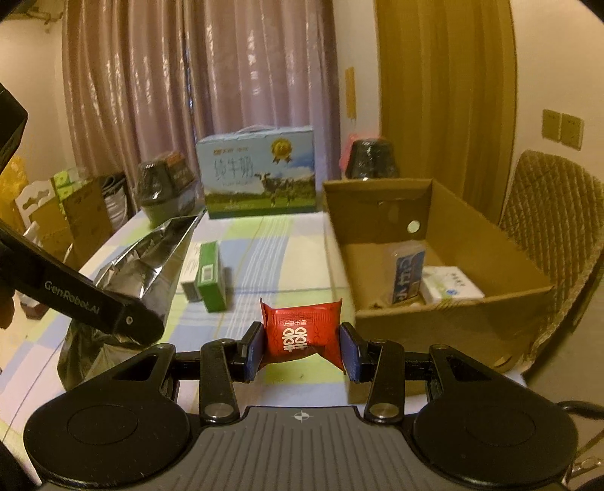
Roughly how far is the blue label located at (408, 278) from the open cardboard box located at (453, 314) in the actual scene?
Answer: That's roughly 6.7 inches.
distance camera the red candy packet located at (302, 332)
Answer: Roughly 4.6 inches from the viewpoint.
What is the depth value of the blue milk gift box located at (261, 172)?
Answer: Its depth is about 24.4 inches.
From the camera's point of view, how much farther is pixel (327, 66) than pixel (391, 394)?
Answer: 46.5 inches farther.
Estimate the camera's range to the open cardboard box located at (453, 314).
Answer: The depth is 7.7 inches.
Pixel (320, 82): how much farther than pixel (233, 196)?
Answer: Pixel (320, 82) is farther by 24.5 inches.
